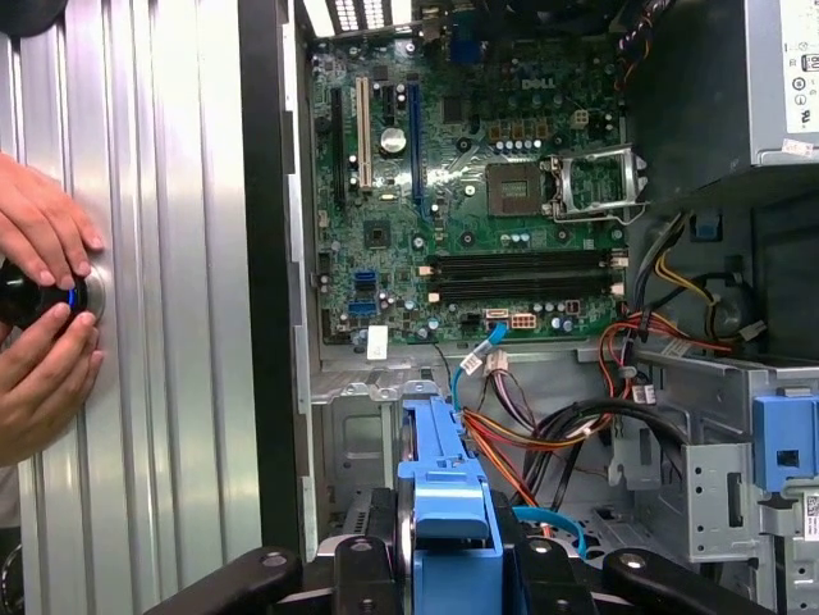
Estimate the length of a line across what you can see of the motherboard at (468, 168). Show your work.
Physical size ≈ 23.2 cm
Edge pixels: (465, 40), (472, 340)
Size in pixels = √((472 − 465)² + (340 − 40)²) = 300 px
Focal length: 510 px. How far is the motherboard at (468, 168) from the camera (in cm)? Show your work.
Distance from the camera = focal length × physical size ÷ size in pixels = 510 × 23.2 ÷ 300 = 39.4 cm
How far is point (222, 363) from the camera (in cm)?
42.6
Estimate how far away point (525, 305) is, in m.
0.399
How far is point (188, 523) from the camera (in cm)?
42.9
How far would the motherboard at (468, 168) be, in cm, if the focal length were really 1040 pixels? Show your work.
Distance from the camera = focal length × physical size ÷ size in pixels = 1040 × 23.2 ÷ 300 = 80.4 cm
